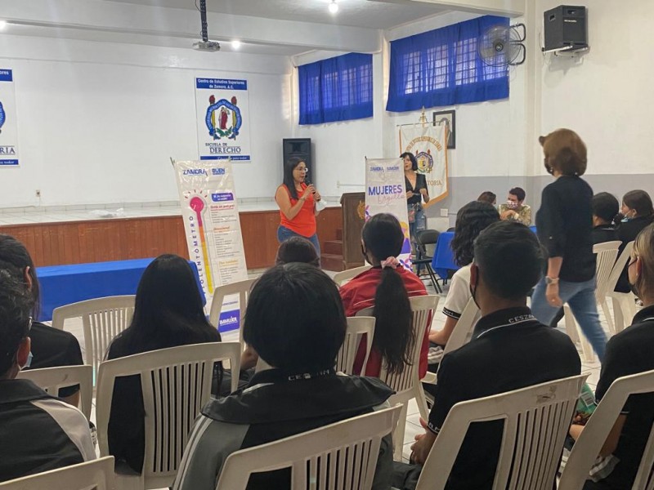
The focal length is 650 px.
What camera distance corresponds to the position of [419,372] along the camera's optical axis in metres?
2.78

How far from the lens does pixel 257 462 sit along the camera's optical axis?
1.11 meters

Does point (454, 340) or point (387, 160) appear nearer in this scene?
point (454, 340)

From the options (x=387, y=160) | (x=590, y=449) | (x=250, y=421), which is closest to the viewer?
(x=250, y=421)

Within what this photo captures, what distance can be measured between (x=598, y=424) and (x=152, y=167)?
9.98 m

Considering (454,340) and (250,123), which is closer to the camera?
(454,340)

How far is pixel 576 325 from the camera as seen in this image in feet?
15.7

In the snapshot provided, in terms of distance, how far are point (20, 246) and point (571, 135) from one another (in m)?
2.62

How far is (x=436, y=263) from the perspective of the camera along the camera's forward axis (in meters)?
6.36

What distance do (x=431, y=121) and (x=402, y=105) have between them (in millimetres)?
619

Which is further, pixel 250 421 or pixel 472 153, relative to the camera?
pixel 472 153

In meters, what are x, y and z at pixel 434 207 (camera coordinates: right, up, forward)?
(1.48, 0.52, 8.98)

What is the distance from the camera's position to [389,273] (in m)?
2.53

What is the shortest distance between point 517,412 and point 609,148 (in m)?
6.04

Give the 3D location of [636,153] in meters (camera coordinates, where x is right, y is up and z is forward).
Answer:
(3.07, 0.90, 6.46)

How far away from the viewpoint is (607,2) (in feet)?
21.5

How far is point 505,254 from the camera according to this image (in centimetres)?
170

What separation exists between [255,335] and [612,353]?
3.08 feet

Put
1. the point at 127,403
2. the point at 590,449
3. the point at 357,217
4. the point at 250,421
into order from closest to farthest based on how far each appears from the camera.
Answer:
the point at 250,421 → the point at 590,449 → the point at 127,403 → the point at 357,217

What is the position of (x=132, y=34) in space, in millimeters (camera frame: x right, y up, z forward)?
(-2939, 3173, 9828)

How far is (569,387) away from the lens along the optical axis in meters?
1.46

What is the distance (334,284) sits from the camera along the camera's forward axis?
136cm

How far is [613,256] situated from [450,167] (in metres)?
4.62
